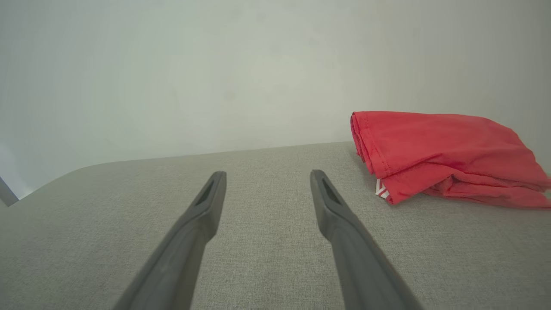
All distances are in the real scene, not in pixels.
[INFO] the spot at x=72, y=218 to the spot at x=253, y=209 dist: 29.1 cm.
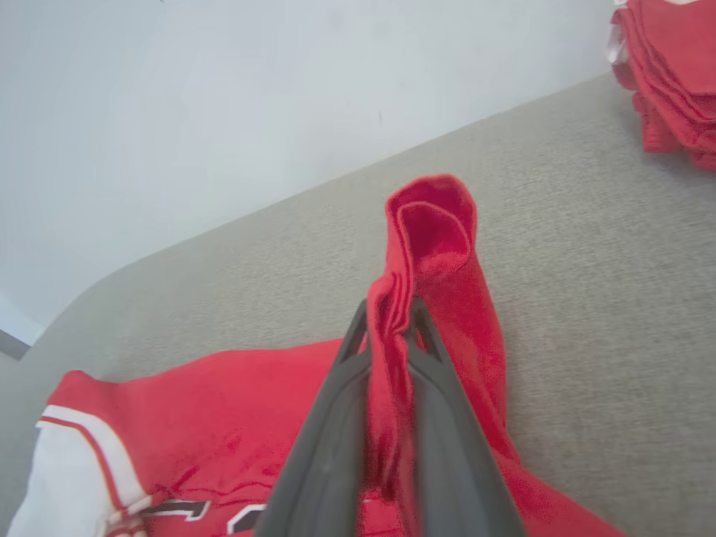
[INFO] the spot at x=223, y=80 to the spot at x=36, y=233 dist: 56.9 cm.
